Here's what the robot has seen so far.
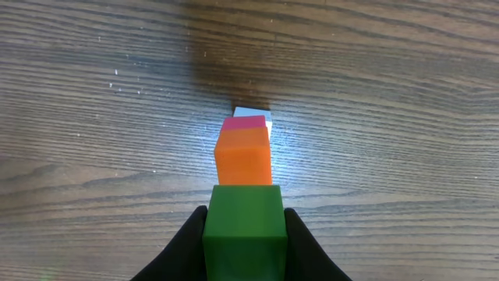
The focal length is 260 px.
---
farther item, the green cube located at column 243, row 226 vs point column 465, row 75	Point column 465, row 75.
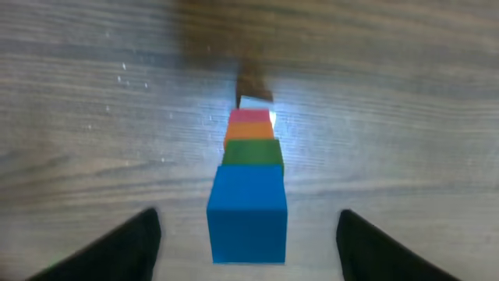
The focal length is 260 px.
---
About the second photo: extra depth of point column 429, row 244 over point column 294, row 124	5.0 centimeters.
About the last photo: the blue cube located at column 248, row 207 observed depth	8.3 centimeters.
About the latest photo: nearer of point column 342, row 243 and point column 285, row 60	Point column 342, row 243.
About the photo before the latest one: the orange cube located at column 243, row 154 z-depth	12.0 centimeters.
